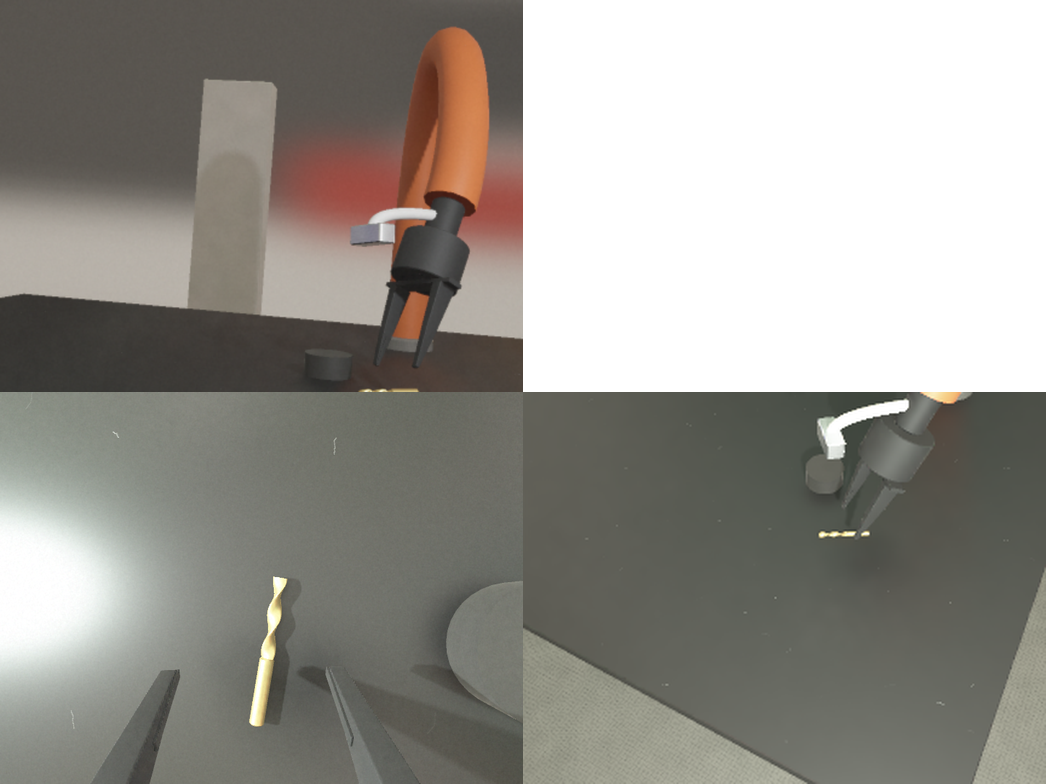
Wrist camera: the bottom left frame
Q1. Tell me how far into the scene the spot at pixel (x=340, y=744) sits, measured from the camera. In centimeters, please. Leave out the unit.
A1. 16.7

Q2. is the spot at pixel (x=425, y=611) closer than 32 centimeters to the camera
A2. Yes

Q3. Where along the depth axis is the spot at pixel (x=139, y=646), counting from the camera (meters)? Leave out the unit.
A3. 0.182

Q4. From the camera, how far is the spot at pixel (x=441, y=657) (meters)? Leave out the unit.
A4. 0.163

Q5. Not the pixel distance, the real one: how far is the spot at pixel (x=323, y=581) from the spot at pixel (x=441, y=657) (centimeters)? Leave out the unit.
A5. 7.1

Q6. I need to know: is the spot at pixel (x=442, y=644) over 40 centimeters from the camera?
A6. No

